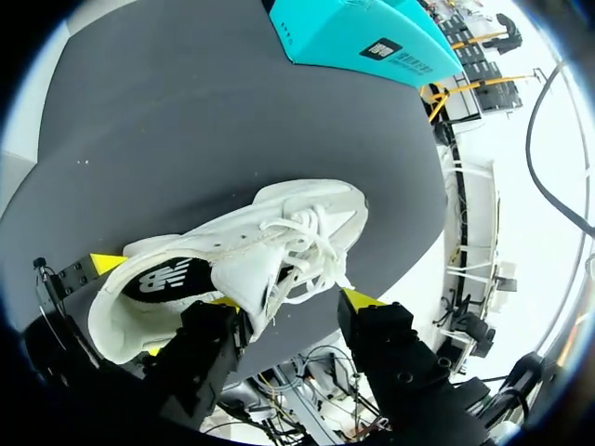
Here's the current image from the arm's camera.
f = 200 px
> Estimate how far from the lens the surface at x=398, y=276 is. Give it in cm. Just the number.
34.4
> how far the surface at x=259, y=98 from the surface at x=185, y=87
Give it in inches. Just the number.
3.7
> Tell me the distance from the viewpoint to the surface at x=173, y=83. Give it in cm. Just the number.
15.4
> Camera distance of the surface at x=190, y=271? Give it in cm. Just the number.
14.9
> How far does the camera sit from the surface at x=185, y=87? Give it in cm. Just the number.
16.3
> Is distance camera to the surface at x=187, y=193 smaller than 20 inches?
yes
